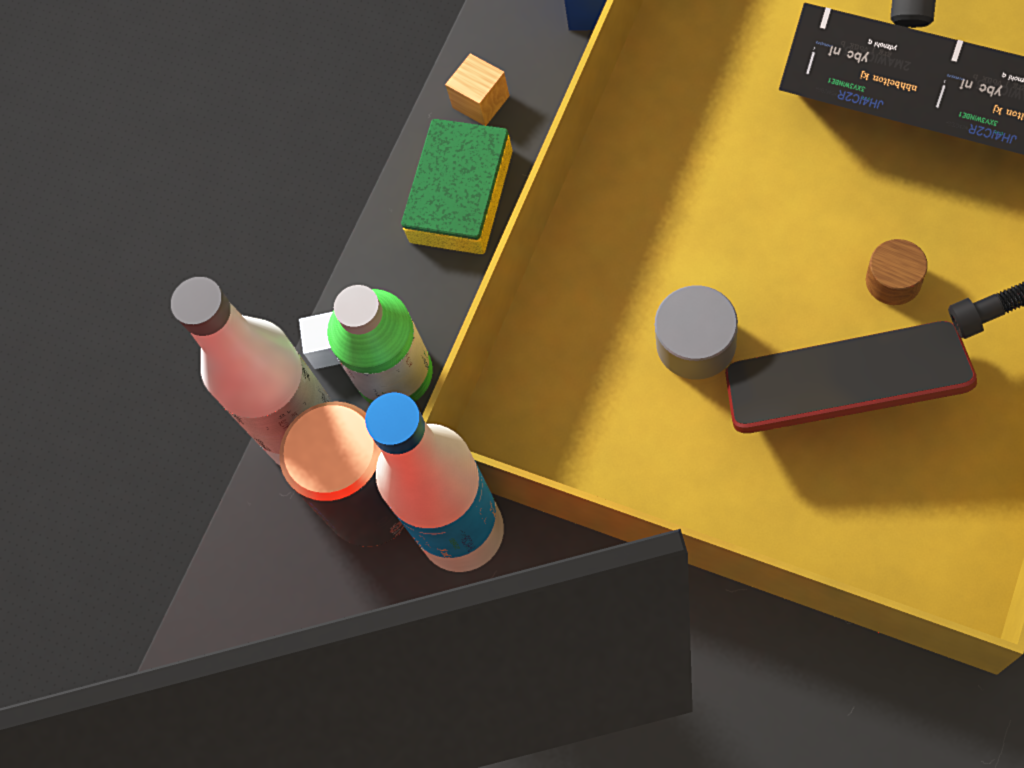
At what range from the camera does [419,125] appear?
107.0 cm

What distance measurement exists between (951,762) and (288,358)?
1.605 feet

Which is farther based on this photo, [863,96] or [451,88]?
[451,88]

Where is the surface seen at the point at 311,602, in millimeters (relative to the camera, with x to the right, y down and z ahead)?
(-140, 152, 939)

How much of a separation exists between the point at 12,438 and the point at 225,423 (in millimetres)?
320

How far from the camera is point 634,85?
3.461 feet

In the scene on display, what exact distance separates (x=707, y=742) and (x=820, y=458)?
0.208 metres

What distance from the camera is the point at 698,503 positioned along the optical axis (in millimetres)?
926

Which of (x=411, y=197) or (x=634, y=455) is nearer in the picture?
(x=634, y=455)

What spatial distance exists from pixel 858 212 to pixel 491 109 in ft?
0.959

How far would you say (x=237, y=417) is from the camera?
87.8cm

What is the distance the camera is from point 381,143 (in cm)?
206.4

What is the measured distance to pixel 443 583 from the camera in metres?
0.932

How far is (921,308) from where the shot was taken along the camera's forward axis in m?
0.957

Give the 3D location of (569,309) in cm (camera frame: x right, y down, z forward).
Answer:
(4.2, -5.5, 99.2)

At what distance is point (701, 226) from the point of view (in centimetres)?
100.3
